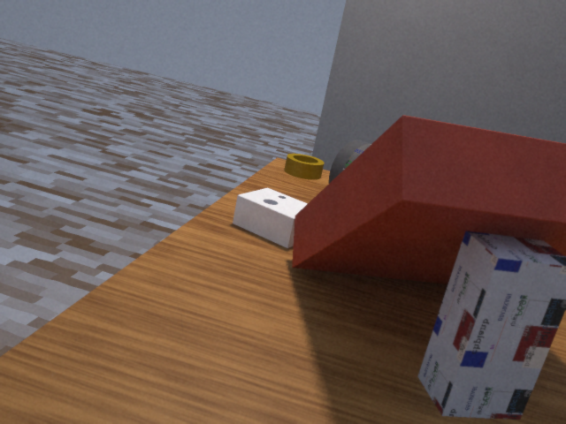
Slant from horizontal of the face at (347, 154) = 49°
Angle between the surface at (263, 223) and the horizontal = 90°
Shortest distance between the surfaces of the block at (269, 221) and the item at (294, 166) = 15.8cm
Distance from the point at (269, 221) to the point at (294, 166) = 21.7cm
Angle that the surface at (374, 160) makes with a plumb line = 0°
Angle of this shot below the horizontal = 19°
